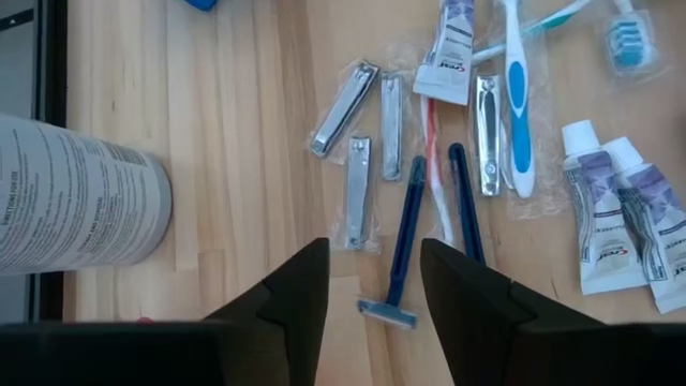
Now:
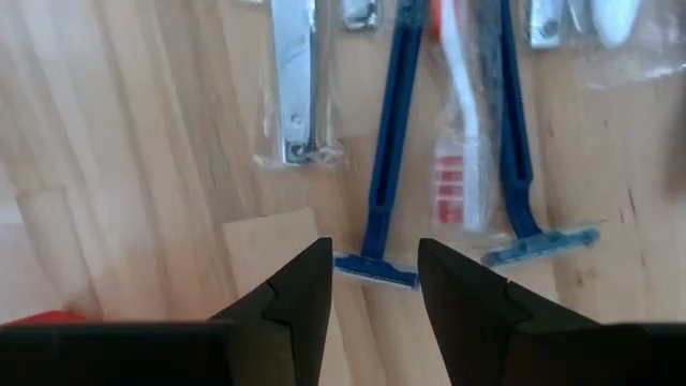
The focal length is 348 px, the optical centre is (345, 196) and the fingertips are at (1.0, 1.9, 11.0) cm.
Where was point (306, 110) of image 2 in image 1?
[360, 219]
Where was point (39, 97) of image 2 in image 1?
[223, 200]
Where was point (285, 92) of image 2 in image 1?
[350, 208]
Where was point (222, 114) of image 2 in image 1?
[315, 217]
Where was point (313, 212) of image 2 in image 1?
[359, 278]
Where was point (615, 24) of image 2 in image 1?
[523, 186]
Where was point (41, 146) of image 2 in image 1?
[218, 227]
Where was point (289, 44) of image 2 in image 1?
[355, 185]
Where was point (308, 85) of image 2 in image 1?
[362, 205]
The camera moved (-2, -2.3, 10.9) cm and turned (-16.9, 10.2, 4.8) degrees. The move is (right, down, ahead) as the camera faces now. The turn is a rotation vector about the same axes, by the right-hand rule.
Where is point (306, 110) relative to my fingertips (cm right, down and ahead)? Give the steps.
Match in image 1: (360, 219)
Lens distortion: small, but the shift is too small to rely on once the turn is undone
Depth by eye ≈ 13.3 cm
Right of the camera = (x - centre x) × depth / focal length = (306 - 345) × 13.3 / 348 = -1.5 cm
Down from the camera = (y - centre y) × depth / focal length = (110 - 196) × 13.3 / 348 = -3.3 cm
Offset = (right, down, depth) - fingertips = (-1.5, -3.3, 13.3) - (1.0, 1.9, 11.0) = (-2.5, -5.2, 2.3) cm
Would closing now pinch that exact spot? no
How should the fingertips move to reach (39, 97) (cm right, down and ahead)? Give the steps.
Match in image 1: (223, 200)
Lens distortion: small
Corrected for the turn = (223, 200) rotated by (16.9, -10.2, -4.8) degrees = (137, 105)
Shift in x = 137 - 39 = 98 px
Pixels from centre = 137 - 345 = -208 px
Depth = (focal length × move right - pixels from centre × move ahead) / shift = (348 × (-2) - (-208) × 10.9) / 98 = (-696 - (-2267.2)) / 98 = 1571.2 / 98 = 16.0 cm
Right of the camera ≈ -14.3 cm
Down from the camera ≈ -4.6 cm
Offset = (right, down, depth) - fingertips = (-14.3, -4.6, 16.0) - (1.0, 1.9, 11.0) = (-15.3, -6.5, 5.0) cm
Would closing now pinch that exact spot? no
